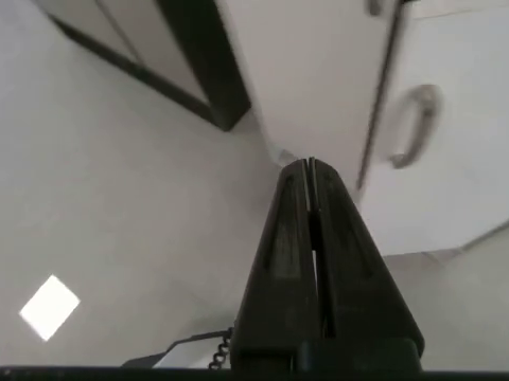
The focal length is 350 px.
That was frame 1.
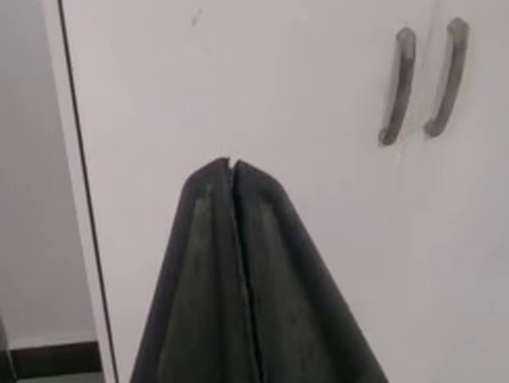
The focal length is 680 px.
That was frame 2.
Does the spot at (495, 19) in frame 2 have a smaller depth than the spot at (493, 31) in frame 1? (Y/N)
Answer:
N
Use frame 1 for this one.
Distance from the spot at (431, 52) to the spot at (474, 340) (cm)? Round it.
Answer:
74 centimetres
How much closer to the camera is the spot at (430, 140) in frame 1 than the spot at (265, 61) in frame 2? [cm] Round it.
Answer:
8 centimetres
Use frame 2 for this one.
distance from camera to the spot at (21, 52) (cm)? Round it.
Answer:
73 centimetres
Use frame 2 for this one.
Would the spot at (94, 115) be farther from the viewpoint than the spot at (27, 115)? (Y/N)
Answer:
N
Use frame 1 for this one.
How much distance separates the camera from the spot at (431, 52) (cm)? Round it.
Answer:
30 centimetres
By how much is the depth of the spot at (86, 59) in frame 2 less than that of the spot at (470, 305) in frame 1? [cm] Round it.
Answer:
33 centimetres
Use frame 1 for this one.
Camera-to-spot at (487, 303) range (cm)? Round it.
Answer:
78 centimetres
